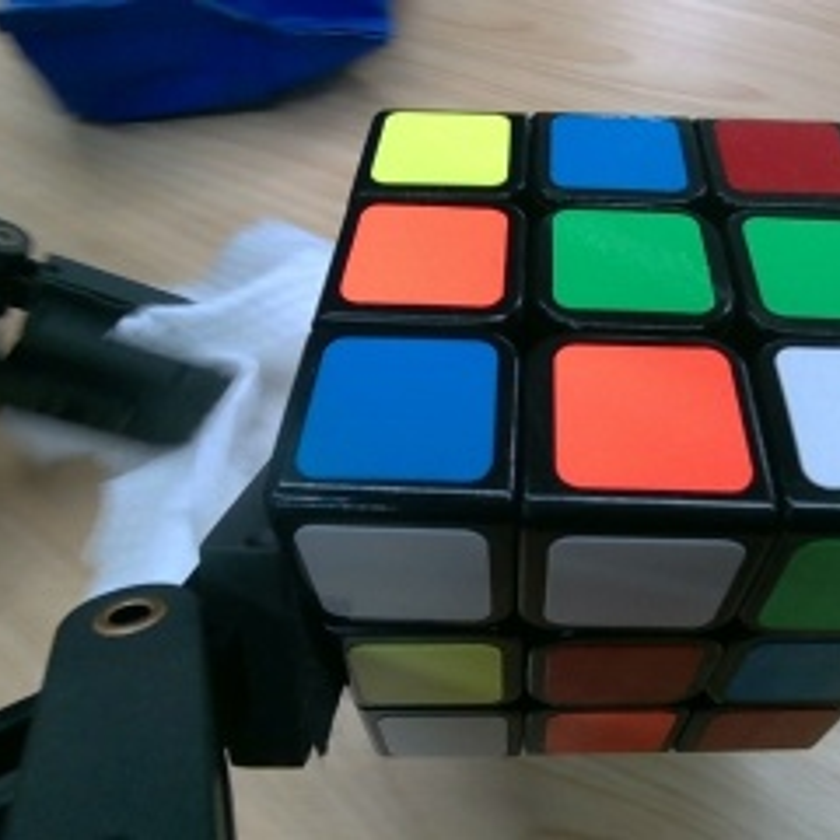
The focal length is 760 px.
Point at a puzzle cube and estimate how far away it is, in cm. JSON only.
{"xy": [631, 278], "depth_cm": 7.0}
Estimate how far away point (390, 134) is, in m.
0.083
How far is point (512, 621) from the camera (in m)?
0.067
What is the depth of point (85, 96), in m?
0.238
